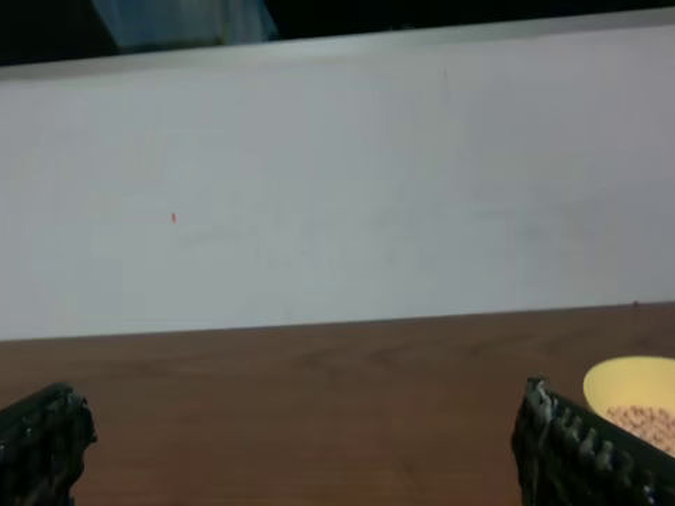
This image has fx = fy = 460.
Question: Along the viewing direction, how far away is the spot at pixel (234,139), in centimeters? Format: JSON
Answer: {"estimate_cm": 57.2}

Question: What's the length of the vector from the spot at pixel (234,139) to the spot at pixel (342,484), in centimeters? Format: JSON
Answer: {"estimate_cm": 41.1}

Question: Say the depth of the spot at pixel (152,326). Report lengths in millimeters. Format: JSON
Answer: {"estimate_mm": 635}

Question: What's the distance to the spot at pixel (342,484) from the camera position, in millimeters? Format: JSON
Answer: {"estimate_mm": 367}

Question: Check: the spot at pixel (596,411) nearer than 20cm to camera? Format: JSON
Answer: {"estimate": false}

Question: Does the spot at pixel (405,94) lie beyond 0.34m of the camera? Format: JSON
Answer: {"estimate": true}

